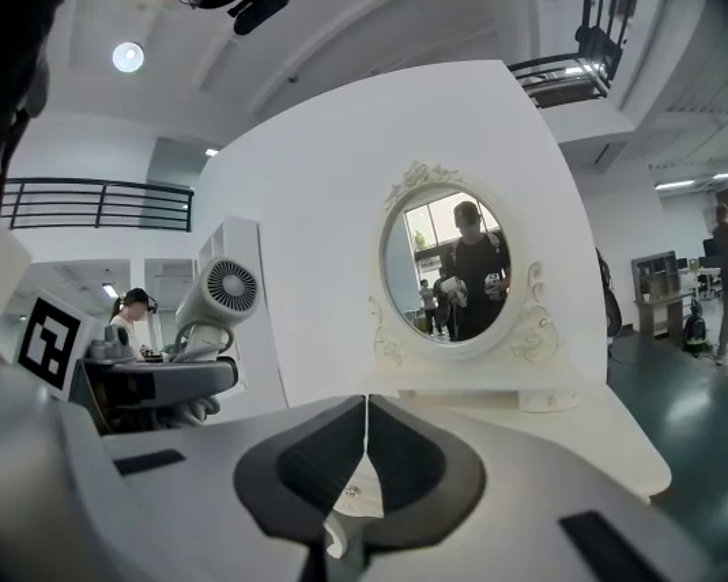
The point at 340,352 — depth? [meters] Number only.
0.956
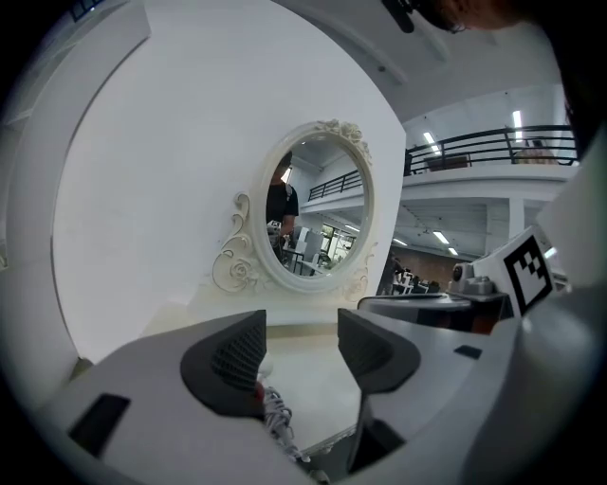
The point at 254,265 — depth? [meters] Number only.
0.431
